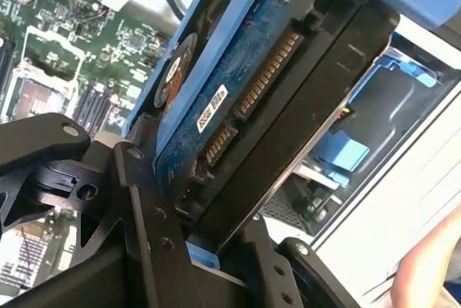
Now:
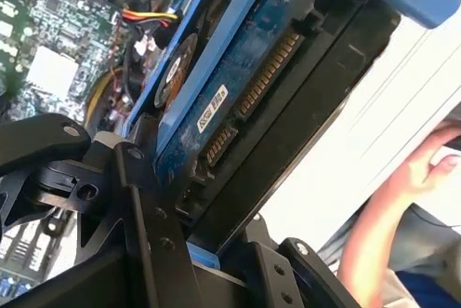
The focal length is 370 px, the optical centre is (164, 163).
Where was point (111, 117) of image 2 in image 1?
hidden
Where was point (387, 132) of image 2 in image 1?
[460, 165]
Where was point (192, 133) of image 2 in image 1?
moved
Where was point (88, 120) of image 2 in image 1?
hidden
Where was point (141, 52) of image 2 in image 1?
hidden
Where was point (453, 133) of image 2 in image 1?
out of view
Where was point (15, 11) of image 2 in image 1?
[146, 77]
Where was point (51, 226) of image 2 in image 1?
hidden
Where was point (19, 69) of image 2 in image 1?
hidden
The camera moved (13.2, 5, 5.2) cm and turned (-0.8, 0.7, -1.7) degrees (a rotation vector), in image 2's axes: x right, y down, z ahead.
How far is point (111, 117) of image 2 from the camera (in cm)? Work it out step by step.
Same point in image 1: hidden, so can't triangulate
Depth by eye ≈ 39.9 cm
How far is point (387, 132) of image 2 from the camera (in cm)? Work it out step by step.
Same point in image 1: (460, 165)
Lens distortion: too large to triangulate
Depth by eye ≈ 48.7 cm
